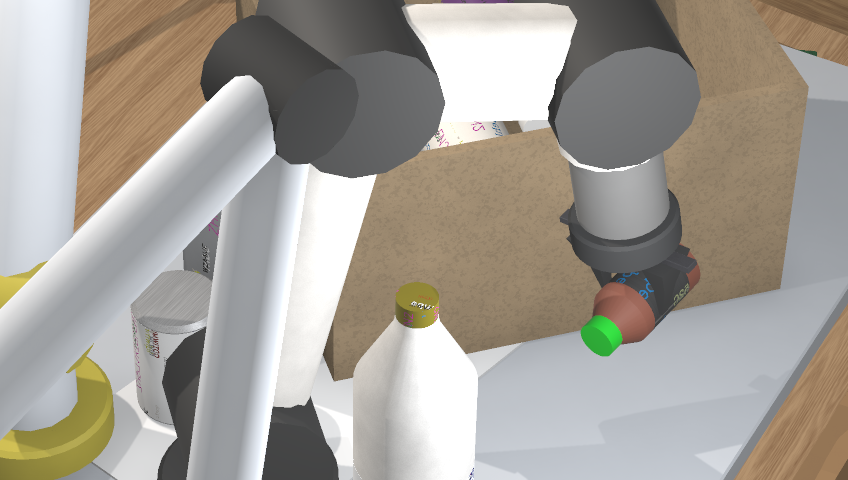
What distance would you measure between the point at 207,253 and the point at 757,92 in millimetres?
461

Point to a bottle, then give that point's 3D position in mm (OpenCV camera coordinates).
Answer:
(630,310), at (157, 54, 2033)

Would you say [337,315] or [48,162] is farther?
[337,315]

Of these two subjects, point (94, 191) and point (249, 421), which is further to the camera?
point (94, 191)

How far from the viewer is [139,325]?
6.883 ft

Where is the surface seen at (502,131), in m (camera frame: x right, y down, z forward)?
(0.065, -0.090, 2.206)

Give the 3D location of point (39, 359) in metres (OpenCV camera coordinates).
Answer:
(-0.194, 0.060, 1.348)

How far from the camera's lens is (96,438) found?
211.3 cm

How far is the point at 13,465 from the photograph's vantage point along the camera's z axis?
82.26 inches

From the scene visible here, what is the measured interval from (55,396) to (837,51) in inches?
87.25

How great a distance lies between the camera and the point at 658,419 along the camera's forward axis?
2.177 metres

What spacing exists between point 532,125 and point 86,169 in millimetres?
1742

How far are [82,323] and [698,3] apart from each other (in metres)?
1.074

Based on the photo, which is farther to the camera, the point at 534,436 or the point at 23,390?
the point at 534,436

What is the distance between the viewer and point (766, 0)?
352.0 centimetres

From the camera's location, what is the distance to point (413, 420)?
6.039 feet

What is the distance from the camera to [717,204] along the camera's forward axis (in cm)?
220.6

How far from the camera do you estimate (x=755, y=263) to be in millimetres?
2266
